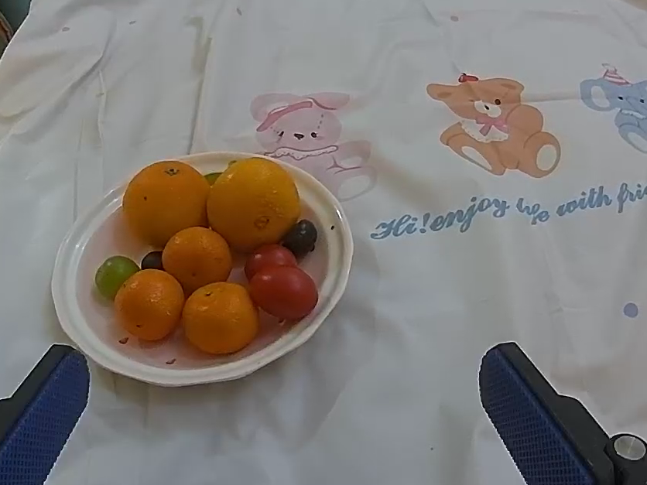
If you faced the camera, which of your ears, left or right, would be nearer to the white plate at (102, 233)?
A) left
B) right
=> B
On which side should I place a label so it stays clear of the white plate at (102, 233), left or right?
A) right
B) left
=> A
